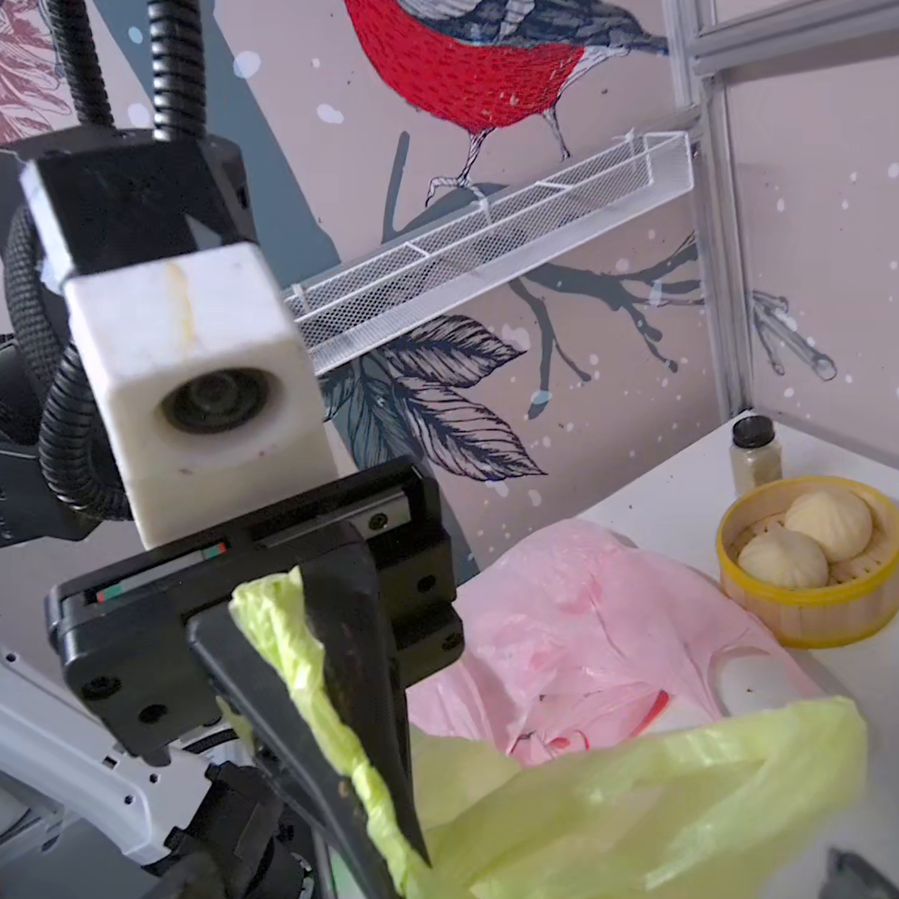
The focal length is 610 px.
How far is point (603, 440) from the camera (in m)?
0.873
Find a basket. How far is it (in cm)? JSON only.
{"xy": [829, 616], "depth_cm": 52.7}
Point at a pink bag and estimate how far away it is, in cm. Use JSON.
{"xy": [600, 630], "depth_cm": 63.7}
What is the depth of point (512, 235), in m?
0.641
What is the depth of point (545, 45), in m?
0.641
